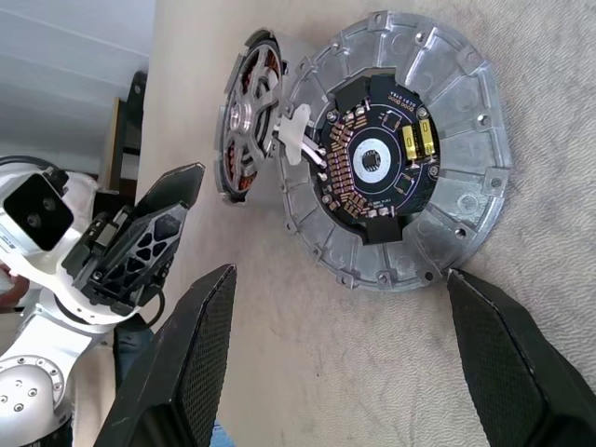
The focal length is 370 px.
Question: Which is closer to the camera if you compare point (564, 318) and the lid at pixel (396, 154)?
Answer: Point (564, 318)

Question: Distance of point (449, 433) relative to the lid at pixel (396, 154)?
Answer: 8.4 cm

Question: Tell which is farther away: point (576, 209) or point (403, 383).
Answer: Point (403, 383)

